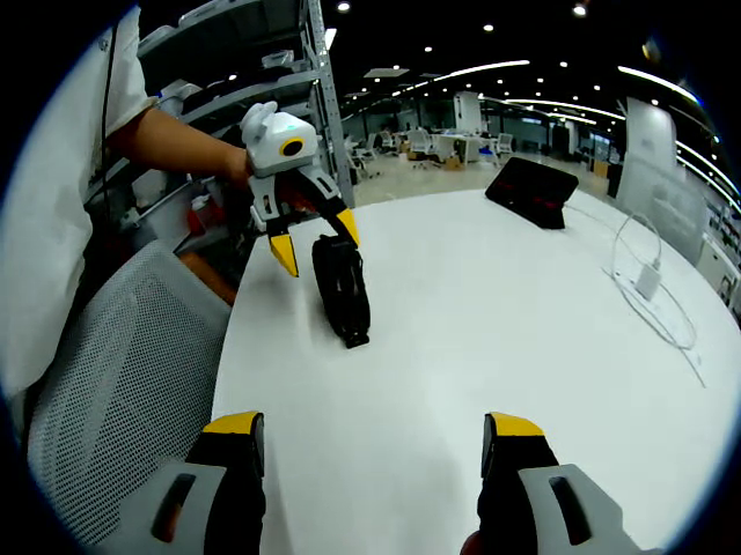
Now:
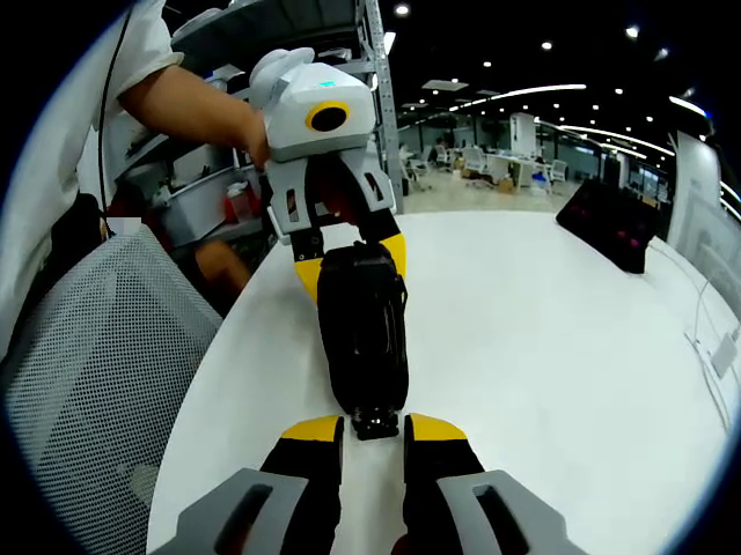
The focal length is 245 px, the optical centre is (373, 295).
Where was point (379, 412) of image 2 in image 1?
[356, 328]
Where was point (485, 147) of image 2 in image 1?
[430, 128]
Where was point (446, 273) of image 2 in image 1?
[391, 248]
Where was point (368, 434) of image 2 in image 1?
[351, 341]
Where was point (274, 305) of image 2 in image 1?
[267, 287]
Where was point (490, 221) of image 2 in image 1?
[426, 204]
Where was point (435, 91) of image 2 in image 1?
[377, 79]
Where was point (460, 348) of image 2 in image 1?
[403, 293]
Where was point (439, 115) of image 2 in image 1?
[382, 101]
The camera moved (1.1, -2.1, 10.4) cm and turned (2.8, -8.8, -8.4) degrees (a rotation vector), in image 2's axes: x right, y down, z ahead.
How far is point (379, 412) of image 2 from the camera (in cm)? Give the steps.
Match in image 1: (356, 328)
Lens distortion: too large to triangulate
Estimated depth: about 12.1 cm
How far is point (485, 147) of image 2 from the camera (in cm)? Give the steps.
Match in image 1: (430, 128)
Lens distortion: too large to triangulate
Estimated depth: about 432.6 cm
